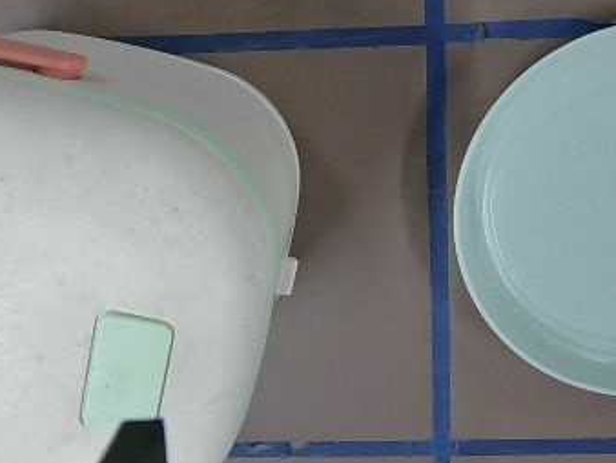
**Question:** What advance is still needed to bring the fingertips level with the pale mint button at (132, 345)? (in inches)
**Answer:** Looks like 4.6 inches.

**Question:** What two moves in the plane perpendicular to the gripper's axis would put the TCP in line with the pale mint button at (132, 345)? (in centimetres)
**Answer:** Go 8.7 centimetres left and 2.4 centimetres down.

